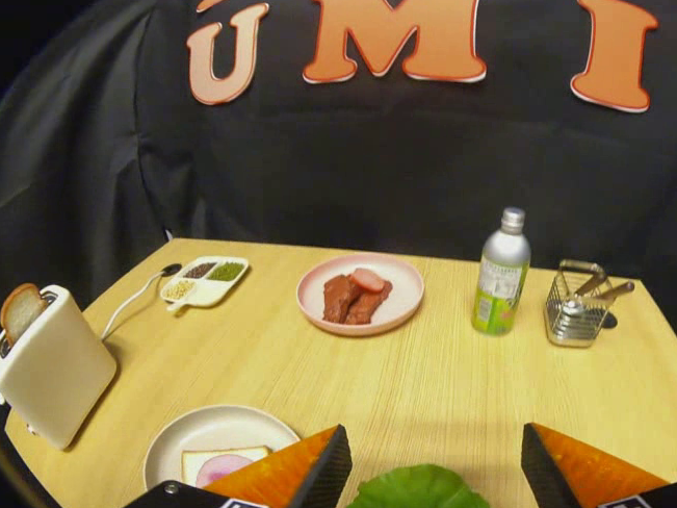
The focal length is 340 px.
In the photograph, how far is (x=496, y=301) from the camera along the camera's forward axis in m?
0.382

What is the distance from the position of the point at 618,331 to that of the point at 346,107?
0.661m

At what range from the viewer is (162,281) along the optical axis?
2.166 ft

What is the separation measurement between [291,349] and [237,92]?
672 millimetres

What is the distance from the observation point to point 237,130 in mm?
771

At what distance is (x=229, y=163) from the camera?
84.4 centimetres

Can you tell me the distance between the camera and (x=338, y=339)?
450 millimetres

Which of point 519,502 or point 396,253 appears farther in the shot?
point 396,253

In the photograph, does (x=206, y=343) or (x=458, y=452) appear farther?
(x=206, y=343)

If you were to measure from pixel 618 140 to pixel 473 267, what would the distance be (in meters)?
0.390

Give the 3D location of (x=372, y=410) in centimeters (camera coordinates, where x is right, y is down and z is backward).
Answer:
(2.8, 19.1, -33.1)

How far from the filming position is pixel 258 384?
38.5cm

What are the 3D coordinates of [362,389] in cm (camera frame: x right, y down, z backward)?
(2.0, 17.5, -36.0)

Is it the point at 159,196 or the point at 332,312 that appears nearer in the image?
the point at 332,312

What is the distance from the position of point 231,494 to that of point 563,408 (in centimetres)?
35.8

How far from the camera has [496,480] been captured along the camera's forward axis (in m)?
0.220

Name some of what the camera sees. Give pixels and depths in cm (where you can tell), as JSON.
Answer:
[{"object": "slice", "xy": [20, 308]}, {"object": "plate", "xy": [180, 431], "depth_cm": 29.4}]

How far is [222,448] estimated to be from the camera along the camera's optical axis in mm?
291
